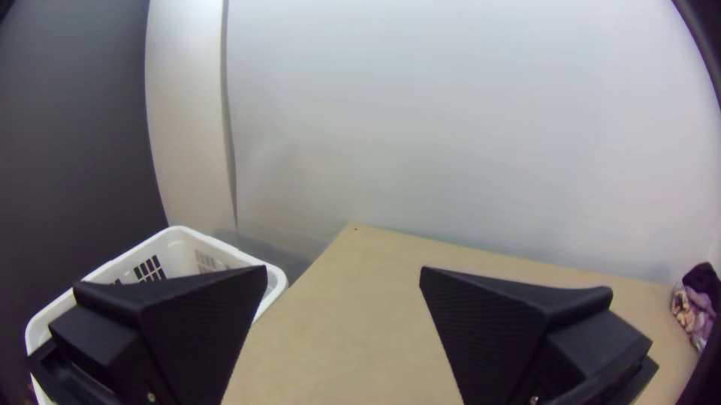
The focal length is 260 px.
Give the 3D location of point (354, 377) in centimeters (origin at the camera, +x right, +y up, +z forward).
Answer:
(1.4, -20.6, 26.5)

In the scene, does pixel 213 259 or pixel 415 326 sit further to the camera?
pixel 213 259

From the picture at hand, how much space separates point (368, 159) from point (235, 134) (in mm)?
390

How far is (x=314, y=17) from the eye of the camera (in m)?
0.458

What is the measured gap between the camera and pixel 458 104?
1.425 ft

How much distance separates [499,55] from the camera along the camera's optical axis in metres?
0.360

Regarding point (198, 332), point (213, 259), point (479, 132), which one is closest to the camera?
point (198, 332)

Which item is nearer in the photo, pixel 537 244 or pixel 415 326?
pixel 415 326

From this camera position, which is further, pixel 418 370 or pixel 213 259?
pixel 213 259

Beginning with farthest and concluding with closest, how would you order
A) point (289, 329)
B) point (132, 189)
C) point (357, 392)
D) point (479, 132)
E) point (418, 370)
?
1. point (132, 189)
2. point (479, 132)
3. point (289, 329)
4. point (418, 370)
5. point (357, 392)

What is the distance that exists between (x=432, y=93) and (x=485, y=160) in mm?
168

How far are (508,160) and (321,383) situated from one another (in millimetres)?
500

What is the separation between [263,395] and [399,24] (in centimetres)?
64.0

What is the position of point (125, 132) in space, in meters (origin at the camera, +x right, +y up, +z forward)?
(-0.912, 0.316, 0.769)

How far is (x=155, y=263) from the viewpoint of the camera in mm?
522

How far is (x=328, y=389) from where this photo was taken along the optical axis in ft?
0.817

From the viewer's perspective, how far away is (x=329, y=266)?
46.9 cm

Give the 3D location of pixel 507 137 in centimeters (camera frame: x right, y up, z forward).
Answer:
(32.2, 13.7, 42.0)

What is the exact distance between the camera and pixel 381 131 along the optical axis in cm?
51.4

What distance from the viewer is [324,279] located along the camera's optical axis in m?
0.438

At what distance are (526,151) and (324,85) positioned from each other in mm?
445

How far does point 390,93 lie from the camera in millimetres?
475

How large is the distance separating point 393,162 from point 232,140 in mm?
465
